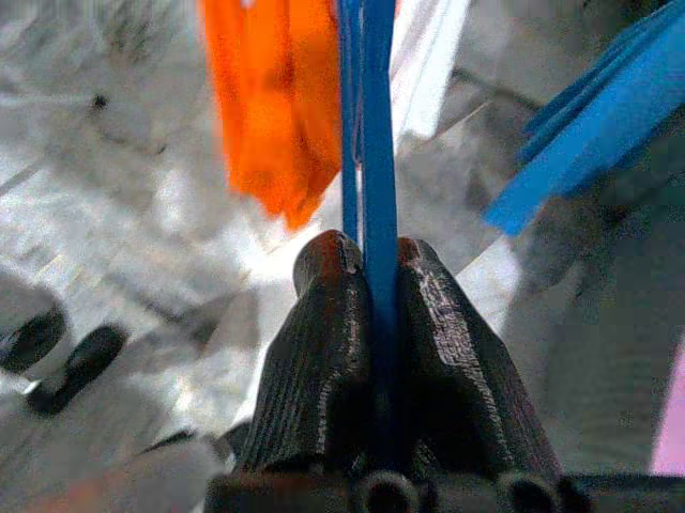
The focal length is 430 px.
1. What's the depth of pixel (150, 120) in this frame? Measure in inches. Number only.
40.2
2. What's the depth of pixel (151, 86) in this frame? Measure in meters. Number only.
1.058
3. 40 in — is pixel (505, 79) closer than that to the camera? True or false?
false
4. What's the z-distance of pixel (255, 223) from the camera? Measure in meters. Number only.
0.956
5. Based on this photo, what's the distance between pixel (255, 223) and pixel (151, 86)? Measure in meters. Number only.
0.459
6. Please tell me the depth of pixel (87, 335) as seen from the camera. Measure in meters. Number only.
0.813
